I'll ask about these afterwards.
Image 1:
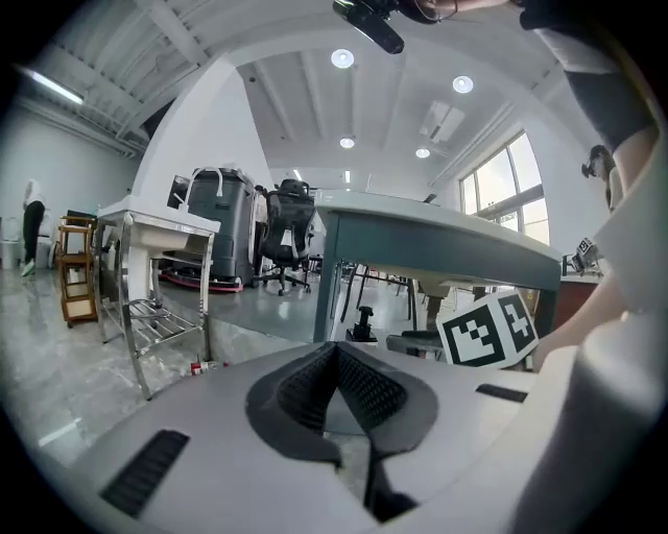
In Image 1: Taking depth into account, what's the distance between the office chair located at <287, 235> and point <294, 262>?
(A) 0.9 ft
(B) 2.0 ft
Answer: (A)
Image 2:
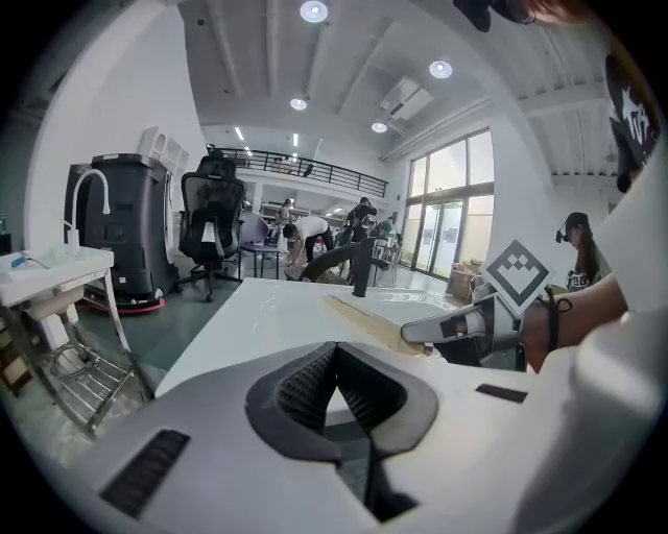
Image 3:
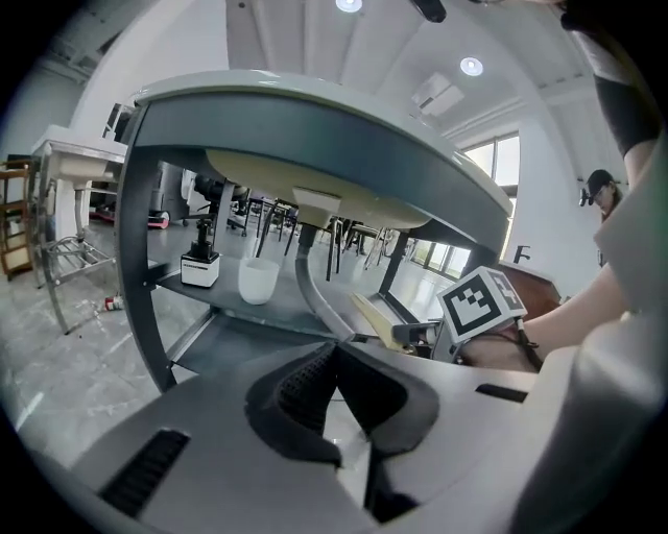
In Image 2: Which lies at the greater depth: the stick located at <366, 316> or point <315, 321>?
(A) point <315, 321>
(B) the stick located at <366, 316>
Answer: (A)
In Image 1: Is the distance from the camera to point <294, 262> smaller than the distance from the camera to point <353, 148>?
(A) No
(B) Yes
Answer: (B)
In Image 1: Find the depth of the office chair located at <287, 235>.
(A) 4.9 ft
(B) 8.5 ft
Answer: (A)
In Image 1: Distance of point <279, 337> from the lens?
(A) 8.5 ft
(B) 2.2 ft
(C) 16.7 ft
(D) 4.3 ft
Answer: (B)
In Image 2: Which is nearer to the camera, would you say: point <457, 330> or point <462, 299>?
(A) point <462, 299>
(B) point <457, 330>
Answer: (B)
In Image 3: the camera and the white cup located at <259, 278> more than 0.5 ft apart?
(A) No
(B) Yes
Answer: (B)
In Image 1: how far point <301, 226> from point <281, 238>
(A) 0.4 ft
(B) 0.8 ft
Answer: (B)
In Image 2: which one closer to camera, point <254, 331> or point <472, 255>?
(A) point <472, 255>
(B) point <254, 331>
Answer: (B)
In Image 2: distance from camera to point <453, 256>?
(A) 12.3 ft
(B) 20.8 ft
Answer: (A)
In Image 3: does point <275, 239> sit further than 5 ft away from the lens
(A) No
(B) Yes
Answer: (B)
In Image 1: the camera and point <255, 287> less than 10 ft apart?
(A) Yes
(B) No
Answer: (A)
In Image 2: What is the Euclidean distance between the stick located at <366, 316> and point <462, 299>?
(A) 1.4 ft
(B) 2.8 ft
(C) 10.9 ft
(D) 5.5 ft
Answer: (C)
